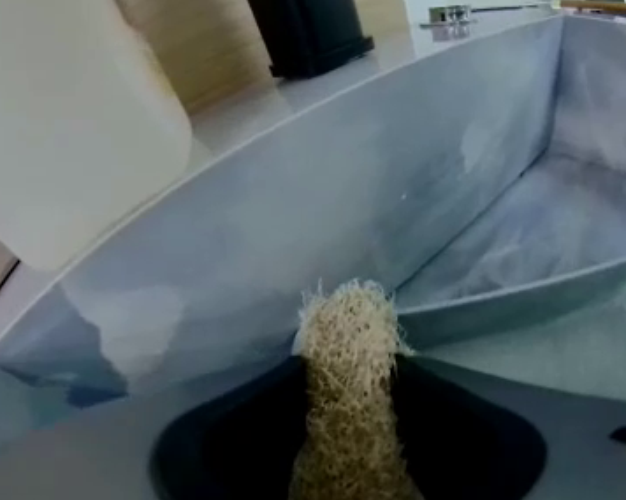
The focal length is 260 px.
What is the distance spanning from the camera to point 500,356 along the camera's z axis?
117 millimetres

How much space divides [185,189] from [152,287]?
0.125 ft

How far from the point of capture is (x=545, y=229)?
0.15m

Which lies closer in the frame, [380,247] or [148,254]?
[148,254]

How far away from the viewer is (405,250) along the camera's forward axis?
153 millimetres

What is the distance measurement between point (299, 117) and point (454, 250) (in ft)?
0.49

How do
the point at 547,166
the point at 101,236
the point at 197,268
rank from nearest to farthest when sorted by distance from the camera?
the point at 101,236
the point at 197,268
the point at 547,166

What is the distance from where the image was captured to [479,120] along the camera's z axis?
4.94 inches

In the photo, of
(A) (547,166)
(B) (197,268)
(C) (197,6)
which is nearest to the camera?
(B) (197,268)

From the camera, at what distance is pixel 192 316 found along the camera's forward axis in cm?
10.3

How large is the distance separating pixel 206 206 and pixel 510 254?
187 mm

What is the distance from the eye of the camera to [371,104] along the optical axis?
91 mm

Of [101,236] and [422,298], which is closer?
[101,236]

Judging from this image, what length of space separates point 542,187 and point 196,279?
260 millimetres

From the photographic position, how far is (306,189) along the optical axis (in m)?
0.10

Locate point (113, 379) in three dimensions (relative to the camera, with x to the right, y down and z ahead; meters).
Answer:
(-0.088, 0.057, 0.098)

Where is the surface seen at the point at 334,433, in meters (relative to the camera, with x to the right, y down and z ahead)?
(0.006, 0.065, 0.084)

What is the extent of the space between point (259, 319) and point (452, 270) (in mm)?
130

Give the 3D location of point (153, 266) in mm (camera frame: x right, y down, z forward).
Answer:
(-54, 6, 84)

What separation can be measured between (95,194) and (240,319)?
7.5 centimetres

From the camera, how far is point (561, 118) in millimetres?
172

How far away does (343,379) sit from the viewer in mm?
90

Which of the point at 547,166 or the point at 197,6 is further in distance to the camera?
the point at 547,166
